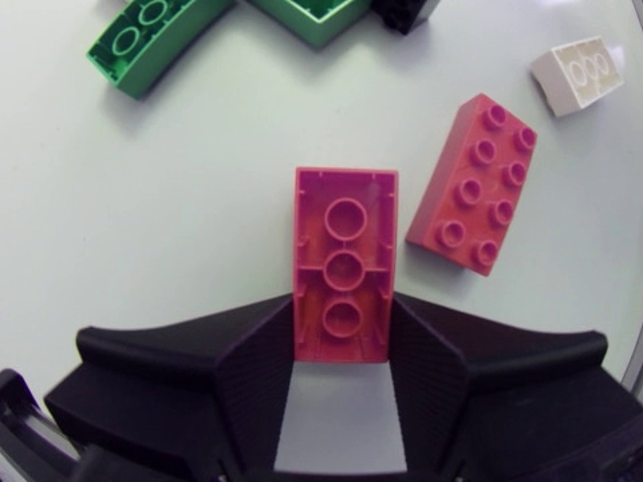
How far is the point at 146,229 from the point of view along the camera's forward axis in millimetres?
112

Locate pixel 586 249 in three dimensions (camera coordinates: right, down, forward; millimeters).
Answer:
(144, 8, 120)

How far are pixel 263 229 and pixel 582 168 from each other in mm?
165

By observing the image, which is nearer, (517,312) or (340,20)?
(340,20)

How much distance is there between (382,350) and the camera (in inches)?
3.85

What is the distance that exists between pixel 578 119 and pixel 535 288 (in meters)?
0.097

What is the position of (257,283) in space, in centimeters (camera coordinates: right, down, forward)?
(-2.5, 1.6, 11.6)

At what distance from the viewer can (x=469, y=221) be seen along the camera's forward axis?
96 mm

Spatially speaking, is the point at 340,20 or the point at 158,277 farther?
the point at 158,277

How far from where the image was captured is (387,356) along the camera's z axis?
0.097 meters

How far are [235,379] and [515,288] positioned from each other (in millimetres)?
127

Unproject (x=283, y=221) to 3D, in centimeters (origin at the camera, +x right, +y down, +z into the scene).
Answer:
(-1.4, -0.7, 11.3)

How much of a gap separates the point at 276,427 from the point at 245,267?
0.198 ft

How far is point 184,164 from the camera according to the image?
0.110m

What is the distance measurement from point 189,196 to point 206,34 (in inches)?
2.83

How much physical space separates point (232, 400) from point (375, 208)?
0.238ft

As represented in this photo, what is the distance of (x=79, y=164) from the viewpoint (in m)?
0.107

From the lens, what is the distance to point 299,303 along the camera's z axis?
3.87 inches

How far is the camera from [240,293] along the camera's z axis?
0.116 m

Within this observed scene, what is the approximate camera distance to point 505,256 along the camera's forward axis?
118mm
